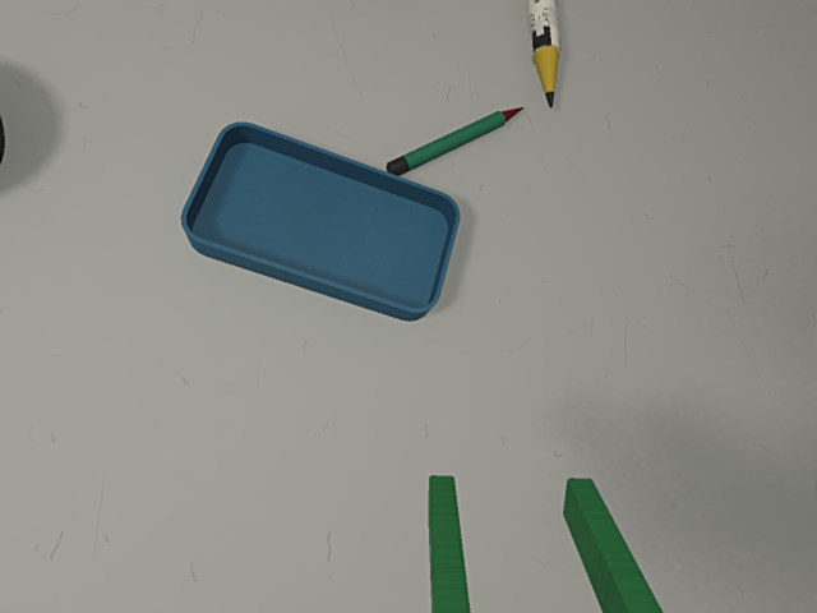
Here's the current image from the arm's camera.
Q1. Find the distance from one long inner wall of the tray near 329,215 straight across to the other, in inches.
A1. about 2.2 inches

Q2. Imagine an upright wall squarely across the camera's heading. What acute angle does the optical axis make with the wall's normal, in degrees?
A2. about 69°

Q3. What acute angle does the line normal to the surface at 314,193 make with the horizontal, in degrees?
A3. about 90°

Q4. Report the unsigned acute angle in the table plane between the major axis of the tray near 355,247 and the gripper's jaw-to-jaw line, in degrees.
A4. about 14°

